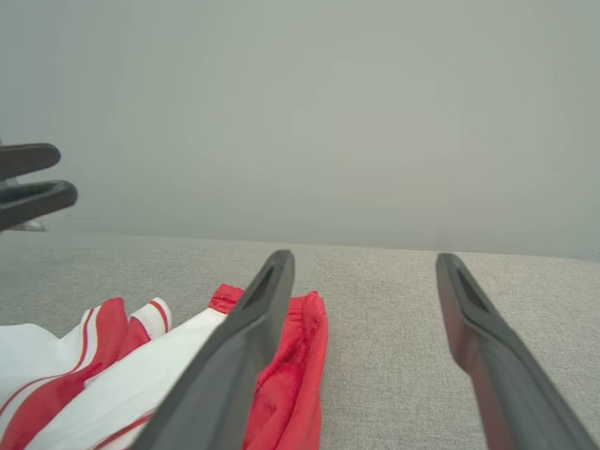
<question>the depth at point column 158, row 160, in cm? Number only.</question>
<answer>68.7</answer>
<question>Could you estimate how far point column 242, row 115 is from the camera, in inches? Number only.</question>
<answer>24.0</answer>
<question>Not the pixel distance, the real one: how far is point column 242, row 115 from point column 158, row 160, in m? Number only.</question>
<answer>0.189</answer>
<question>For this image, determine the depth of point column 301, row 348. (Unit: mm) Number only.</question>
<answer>256</answer>
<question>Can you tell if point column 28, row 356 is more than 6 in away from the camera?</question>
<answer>Yes</answer>
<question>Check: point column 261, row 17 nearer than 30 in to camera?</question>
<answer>Yes</answer>
